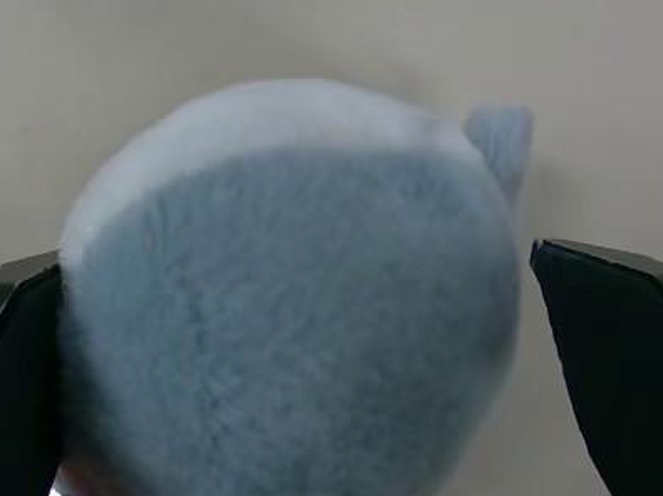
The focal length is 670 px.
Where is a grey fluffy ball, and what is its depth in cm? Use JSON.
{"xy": [286, 315], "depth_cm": 7.7}
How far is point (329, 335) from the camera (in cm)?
7.7
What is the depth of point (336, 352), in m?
0.077
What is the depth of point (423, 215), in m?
0.083
